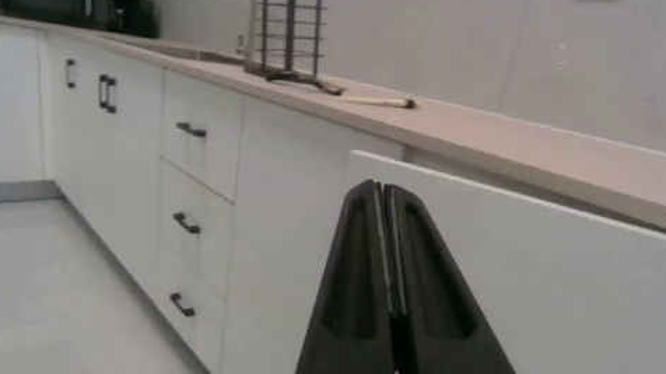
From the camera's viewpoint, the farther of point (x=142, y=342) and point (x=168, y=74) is point (x=142, y=342).
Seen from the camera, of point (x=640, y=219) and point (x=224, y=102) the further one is point (x=224, y=102).
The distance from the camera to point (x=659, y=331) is 39.6 centimetres.
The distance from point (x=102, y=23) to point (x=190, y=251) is 158.1 centimetres.
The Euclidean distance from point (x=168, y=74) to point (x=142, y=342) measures 77.9 centimetres.
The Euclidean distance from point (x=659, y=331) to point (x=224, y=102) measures 78.5 centimetres.
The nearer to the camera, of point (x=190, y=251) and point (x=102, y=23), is point (x=190, y=251).
